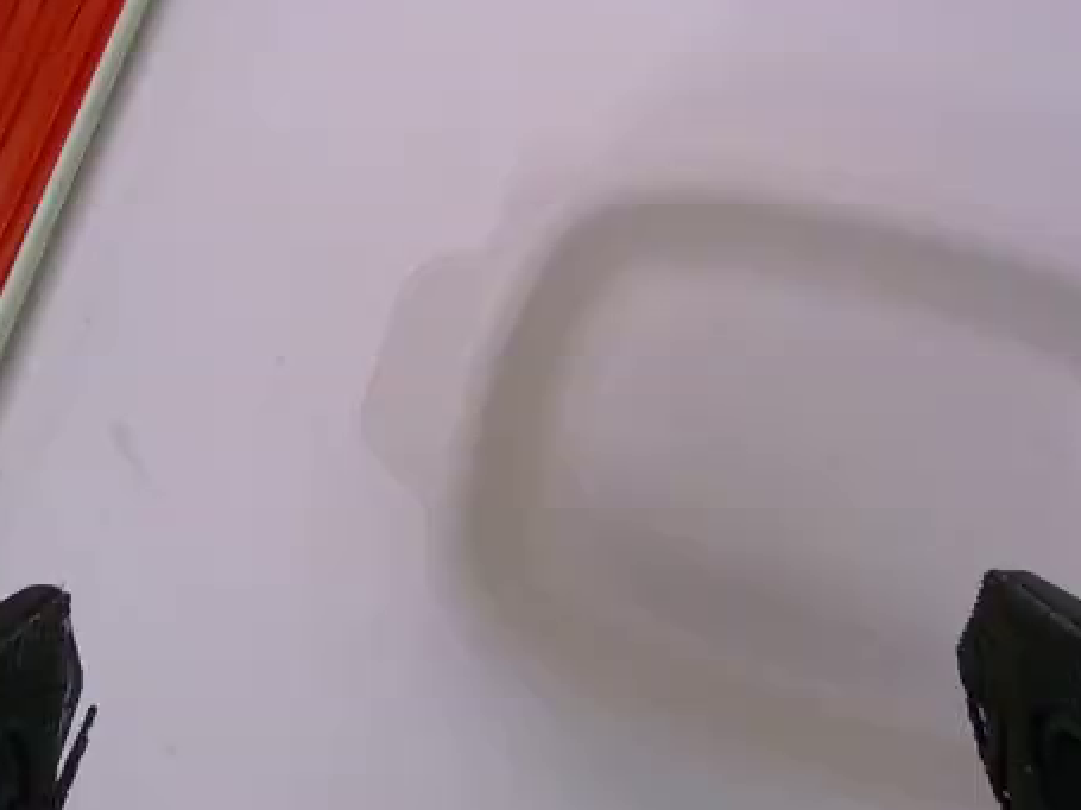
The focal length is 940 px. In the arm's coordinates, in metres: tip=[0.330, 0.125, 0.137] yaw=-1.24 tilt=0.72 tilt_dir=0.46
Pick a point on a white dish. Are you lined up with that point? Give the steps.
White dish: at (827, 450)
Going straight down, the gripper lands at: (600, 573)
Gap right in the picture ≈ 0.064 m
Gap up in the picture ≈ 0.033 m
Picture right, in the arm's axes = (cos(yaw), sin(yaw)) = (cos(-1.24), sin(-1.24)) = (0.325, -0.946)
Picture up, in the arm's axes = (-sin(yaw), cos(yaw)) = (0.946, 0.325)
Move = gap right × picture right + gap up × picture up = 0.064 × (0.325, -0.946) + 0.033 × (0.946, 0.325) = (0.052, -0.050) m
New position = tip + move = (0.330, 0.125) + (0.052, -0.050) = (0.382, 0.075) m
Distance to move = √(0.052² + (-0.050)²) = 0.072 m
Lined up (within 0.02 m)? 0.072 ≥ 0.02, so no
